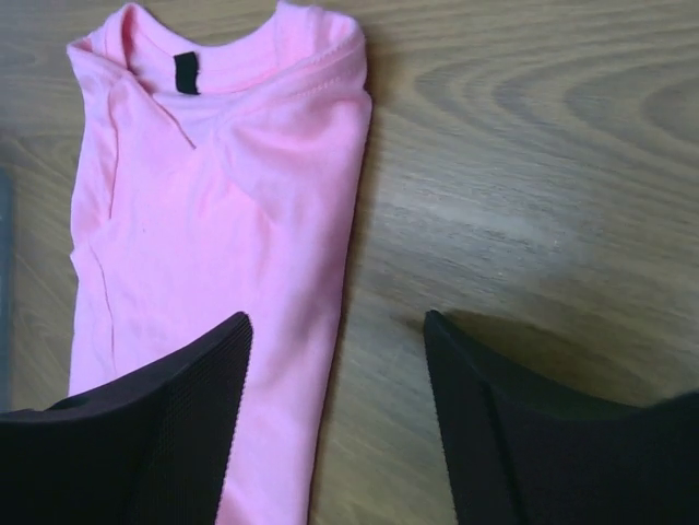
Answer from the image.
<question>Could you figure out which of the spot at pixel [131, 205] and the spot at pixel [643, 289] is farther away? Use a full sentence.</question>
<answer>From the camera's viewpoint, the farther of the spot at pixel [131, 205] and the spot at pixel [643, 289] is the spot at pixel [131, 205].</answer>
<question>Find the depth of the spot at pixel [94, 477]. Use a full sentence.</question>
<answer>The spot at pixel [94, 477] sits 6 centimeters from the camera.</answer>
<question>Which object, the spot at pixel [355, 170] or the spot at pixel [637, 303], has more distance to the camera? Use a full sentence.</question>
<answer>Of the spot at pixel [355, 170] and the spot at pixel [637, 303], the one sitting further away is the spot at pixel [355, 170].</answer>
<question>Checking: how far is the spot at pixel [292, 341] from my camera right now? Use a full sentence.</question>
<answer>In camera coordinates, the spot at pixel [292, 341] has a depth of 19 centimeters.</answer>
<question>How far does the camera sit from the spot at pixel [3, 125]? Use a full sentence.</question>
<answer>From where the picture was taken, the spot at pixel [3, 125] is about 44 centimeters away.</answer>
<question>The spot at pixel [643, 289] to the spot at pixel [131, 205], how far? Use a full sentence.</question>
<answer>The spot at pixel [643, 289] and the spot at pixel [131, 205] sit about 26 centimeters from each other.</answer>
